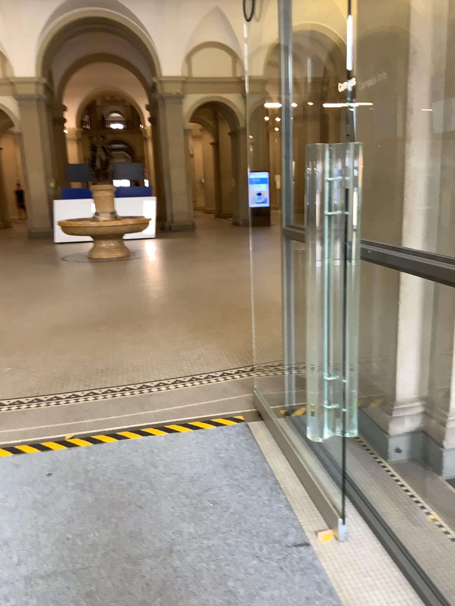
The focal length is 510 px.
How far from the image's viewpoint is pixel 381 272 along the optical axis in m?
2.64

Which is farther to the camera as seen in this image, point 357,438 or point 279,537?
point 357,438

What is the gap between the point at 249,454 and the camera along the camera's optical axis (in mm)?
2684

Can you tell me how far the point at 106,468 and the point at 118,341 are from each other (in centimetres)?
221

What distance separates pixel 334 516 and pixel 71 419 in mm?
1811

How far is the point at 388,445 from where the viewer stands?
2.61 metres

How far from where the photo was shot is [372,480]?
7.95ft

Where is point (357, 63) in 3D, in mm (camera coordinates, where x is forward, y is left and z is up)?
(2682, -685, 1258)

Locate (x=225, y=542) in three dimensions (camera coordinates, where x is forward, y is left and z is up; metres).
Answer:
(2.03, 0.01, -0.97)

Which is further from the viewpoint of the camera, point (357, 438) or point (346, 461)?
point (357, 438)

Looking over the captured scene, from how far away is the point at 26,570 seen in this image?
1935mm

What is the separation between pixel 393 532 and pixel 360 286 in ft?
3.95

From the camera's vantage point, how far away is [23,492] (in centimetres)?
245

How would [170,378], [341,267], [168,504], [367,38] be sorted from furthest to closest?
[170,378], [367,38], [168,504], [341,267]

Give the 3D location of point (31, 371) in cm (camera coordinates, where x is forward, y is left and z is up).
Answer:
(403, 157, -56)

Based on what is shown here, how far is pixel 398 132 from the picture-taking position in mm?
2385

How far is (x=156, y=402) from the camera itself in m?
3.40

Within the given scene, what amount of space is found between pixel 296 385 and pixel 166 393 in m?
0.91

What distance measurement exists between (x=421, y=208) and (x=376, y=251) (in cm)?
72

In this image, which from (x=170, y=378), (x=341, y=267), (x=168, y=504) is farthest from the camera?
(x=170, y=378)

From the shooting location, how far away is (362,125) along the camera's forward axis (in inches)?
105

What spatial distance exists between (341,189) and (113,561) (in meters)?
1.66

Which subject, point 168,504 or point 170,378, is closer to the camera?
point 168,504
